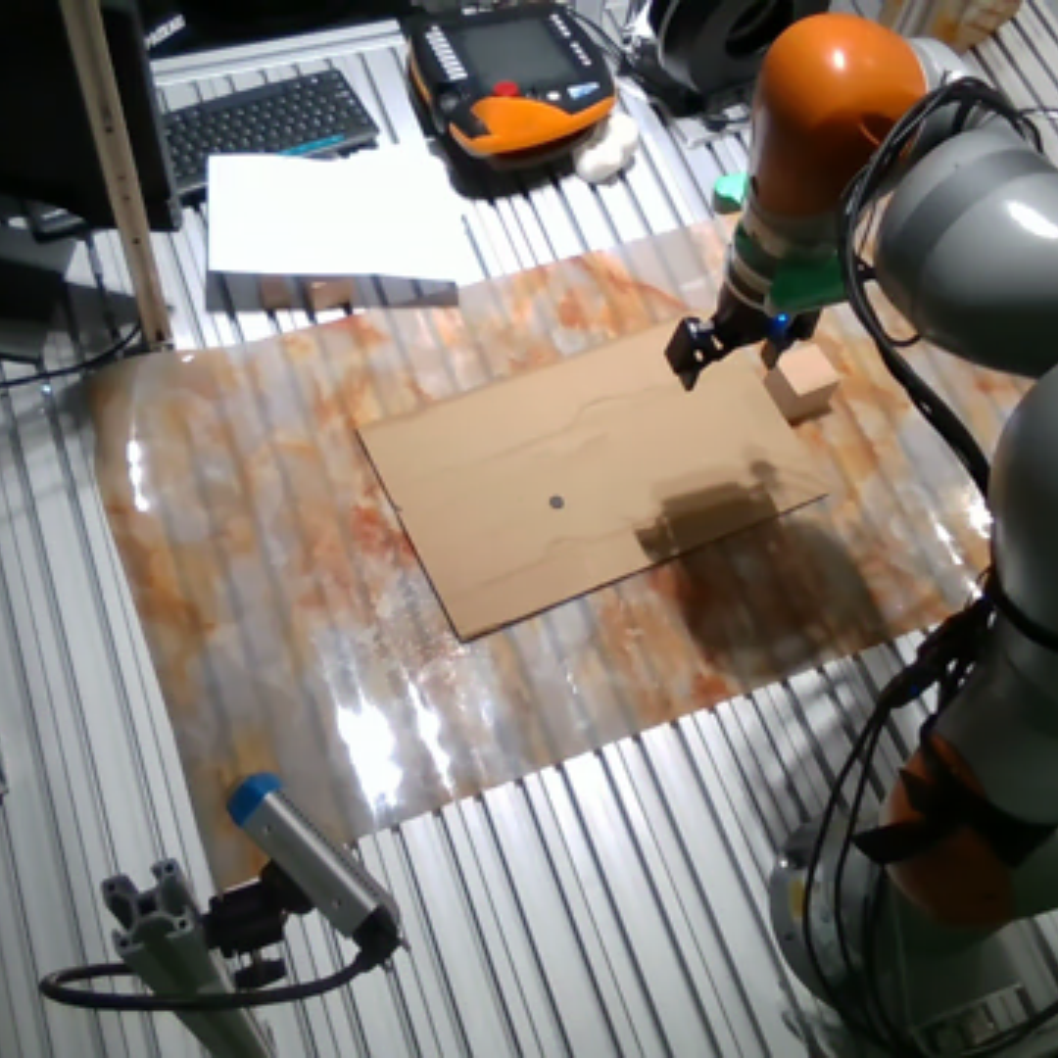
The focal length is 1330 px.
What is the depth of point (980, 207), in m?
0.842
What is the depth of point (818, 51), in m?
0.957
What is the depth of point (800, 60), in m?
0.965
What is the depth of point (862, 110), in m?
0.956
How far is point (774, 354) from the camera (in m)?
1.336
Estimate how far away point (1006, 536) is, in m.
0.783
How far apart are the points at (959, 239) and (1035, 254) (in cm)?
4.8
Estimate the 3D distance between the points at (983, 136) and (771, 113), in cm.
17.8
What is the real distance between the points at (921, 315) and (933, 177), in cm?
8.9
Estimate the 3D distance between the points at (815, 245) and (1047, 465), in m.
0.419
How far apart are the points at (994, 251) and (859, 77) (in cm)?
19.7
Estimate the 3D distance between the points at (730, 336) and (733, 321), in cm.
3.2
